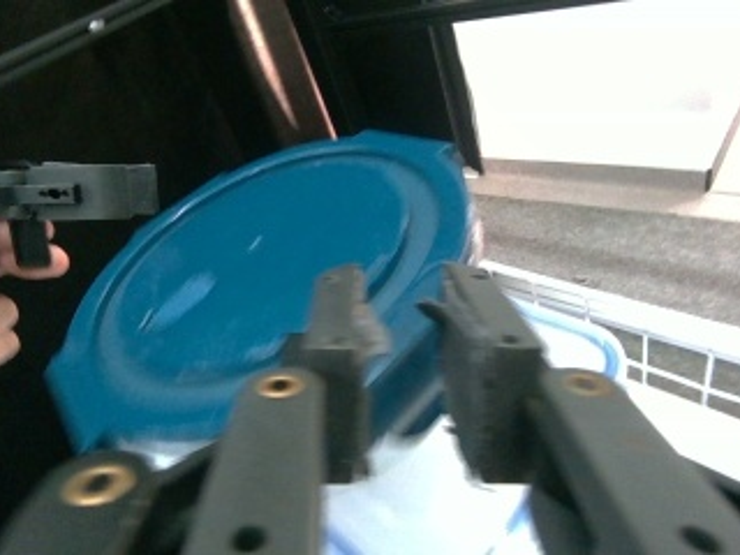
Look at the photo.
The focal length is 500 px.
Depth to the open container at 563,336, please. 19.7cm
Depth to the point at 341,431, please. 7.8cm
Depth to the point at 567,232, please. 163.4cm
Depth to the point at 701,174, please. 155.3cm
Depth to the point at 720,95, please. 143.0cm
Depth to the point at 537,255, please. 160.4cm
